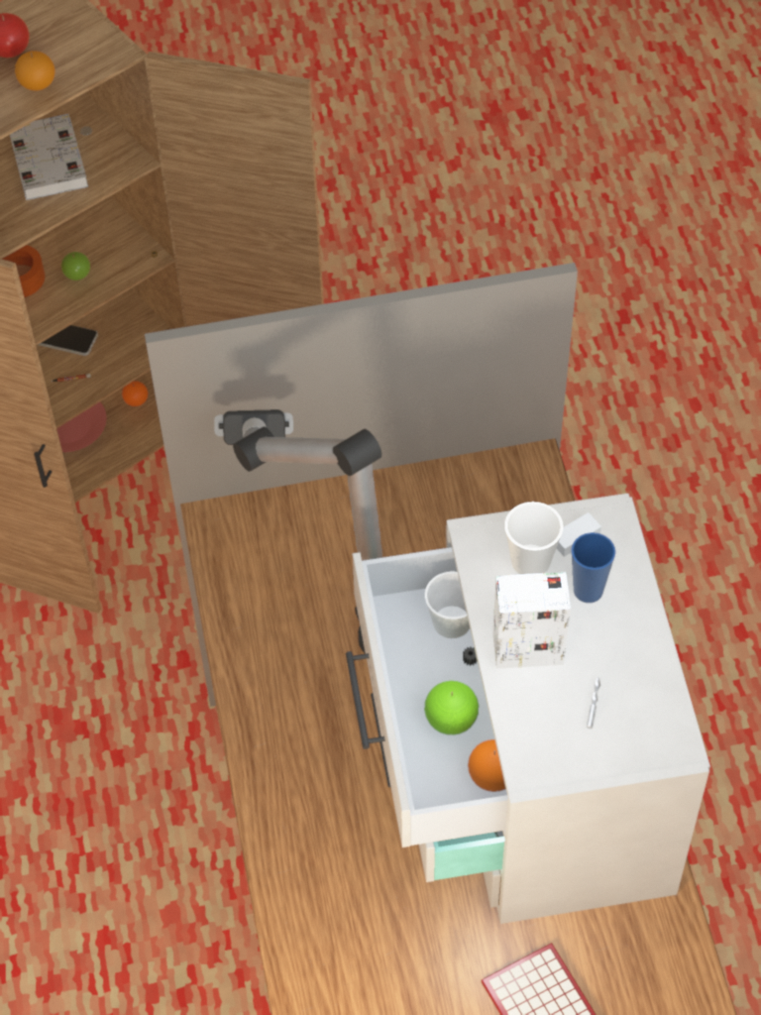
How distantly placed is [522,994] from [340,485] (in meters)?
1.033

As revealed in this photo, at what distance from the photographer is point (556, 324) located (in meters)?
3.501

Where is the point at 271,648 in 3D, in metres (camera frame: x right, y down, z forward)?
(-0.192, 0.248, 3.534)

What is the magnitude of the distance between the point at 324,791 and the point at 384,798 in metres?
0.102

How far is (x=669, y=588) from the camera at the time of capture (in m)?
4.500

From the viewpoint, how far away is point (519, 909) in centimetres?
320.3

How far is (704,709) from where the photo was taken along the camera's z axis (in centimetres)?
432.6

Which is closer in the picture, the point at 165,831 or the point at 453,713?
the point at 453,713

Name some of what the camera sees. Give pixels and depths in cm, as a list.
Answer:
- cup (532, 537): 310.8 cm

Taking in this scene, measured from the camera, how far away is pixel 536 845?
301.3 cm

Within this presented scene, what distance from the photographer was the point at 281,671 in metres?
3.508

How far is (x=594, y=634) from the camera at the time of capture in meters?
3.033

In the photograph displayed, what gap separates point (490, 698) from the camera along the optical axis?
9.757 feet

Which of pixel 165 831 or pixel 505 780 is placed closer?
pixel 505 780

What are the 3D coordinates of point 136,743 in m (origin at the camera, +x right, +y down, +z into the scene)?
(-0.522, 0.505, 4.300)

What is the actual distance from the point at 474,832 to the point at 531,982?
0.329 meters

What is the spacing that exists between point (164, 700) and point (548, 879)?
1442 mm

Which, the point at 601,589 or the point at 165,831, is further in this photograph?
the point at 165,831
